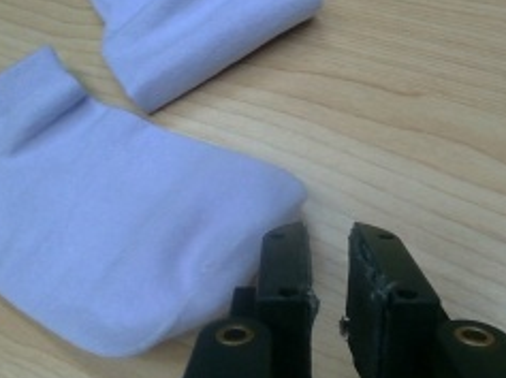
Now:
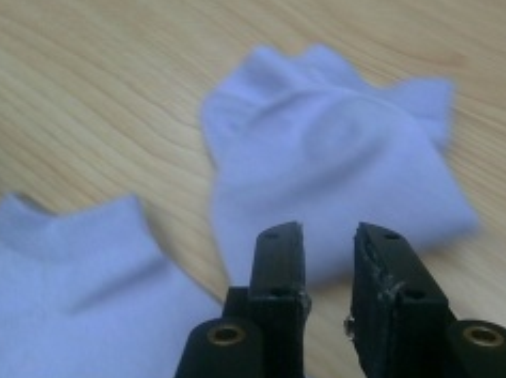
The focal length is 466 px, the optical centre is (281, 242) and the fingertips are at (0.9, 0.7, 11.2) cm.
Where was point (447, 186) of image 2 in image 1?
out of view
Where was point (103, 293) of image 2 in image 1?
[35, 130]
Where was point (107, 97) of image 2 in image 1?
[11, 6]
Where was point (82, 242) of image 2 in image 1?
[11, 94]
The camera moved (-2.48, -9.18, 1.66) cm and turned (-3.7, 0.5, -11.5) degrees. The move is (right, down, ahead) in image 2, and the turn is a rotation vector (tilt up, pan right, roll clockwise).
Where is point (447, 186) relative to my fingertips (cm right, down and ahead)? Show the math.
Same point in image 1: out of view, so can't triangulate
Depth by eye ≈ 15.7 cm
Right of the camera = (x - centre x) * depth / focal length = (447 - 281) * 15.7 / 466 = 5.6 cm
Down from the camera = (y - centre y) * depth / focal length = (186 - 242) * 15.7 / 466 = -1.9 cm
From the fingertips = (right, down, depth) - fingertips = (5.6, -1.9, 15.7) - (0.9, 0.7, 11.2) = (4.7, -2.6, 4.5) cm
Is that point where the fingertips would close? no
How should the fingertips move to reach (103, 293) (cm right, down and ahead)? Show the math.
Same point in image 1: (35, 130)
Lens distortion: small
Without the rotation = (35, 130) rotated by (3.7, -0.5, 11.5) degrees = (56, 48)
Parallax in y = 48 - 293 = -245 px
Pixels from centre = 48 - 242 = -194 px
Depth = (focal length * move down - pixels from centre * move ahead) / parallax = (466 * (-9.18) - (-194) * 1.66) / (-245) = (-4277.88 - (-322.04)) / (-245) = -3955.84 / (-245) = 16.1 cm
Right of the camera = (x - centre x) * depth / focal length = (103 - 281) * 16.1 / 466 = -6.1 cm
Down from the camera = (y - centre y) * depth / focal length = (293 - 242) * 16.1 / 466 = 1.8 cm
From the fingertips = (right, down, depth) - fingertips = (-6.1, 1.8, 16.1) - (0.9, 0.7, 11.2) = (-7.0, 1.1, 4.9) cm
Is that point where the fingertips would close? no
